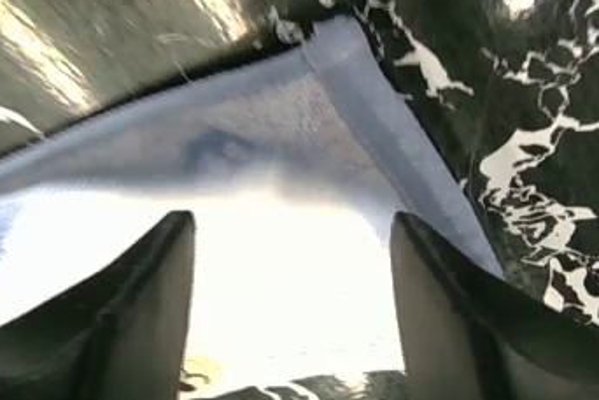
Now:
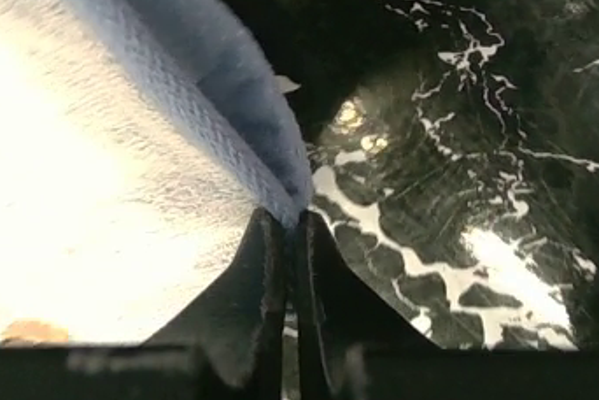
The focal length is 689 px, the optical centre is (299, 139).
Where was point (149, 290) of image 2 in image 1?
hidden
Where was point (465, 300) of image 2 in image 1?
out of view
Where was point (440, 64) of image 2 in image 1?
out of view
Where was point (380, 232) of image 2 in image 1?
[596, 314]
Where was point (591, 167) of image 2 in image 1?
out of view
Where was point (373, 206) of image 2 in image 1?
out of view
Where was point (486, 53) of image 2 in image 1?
out of view
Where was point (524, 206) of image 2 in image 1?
out of view
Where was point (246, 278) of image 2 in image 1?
on the gripper
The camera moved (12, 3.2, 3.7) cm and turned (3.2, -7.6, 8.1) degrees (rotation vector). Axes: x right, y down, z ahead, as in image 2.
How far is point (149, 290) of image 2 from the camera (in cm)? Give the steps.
Match in image 1: hidden, so can't triangulate
Estimated depth ≈ 18.4 cm
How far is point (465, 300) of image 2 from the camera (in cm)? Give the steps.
Match in image 1: out of view, so can't triangulate
Estimated depth ≈ 19.2 cm
